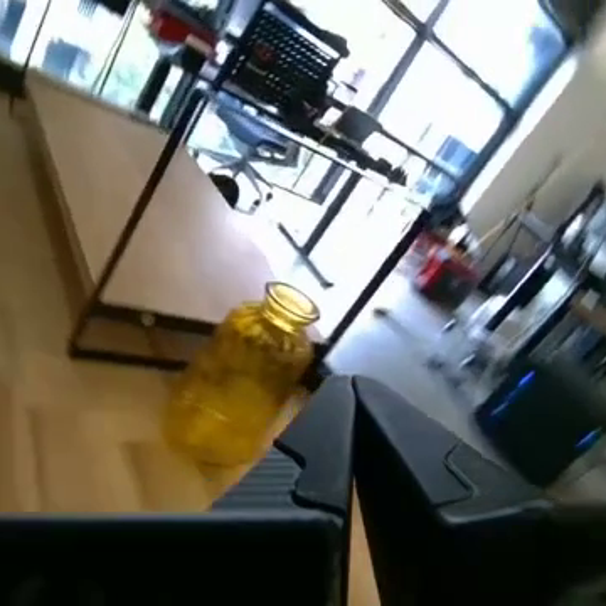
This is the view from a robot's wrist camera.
Query: Does the yellow vase located at [234, 389] stretch wider than 10 centimeters?
Result: no
Query: How long is the yellow vase located at [234, 389] in reality, in cm?
Result: 11.8 centimeters
